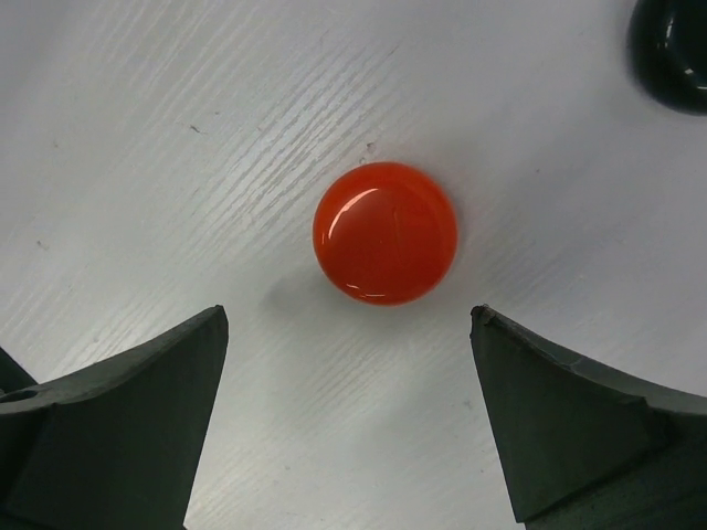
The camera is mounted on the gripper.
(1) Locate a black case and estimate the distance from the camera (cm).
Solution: (x=672, y=50), 11.5 cm
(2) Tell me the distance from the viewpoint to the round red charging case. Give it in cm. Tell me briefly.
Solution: Approximately 14.0 cm.
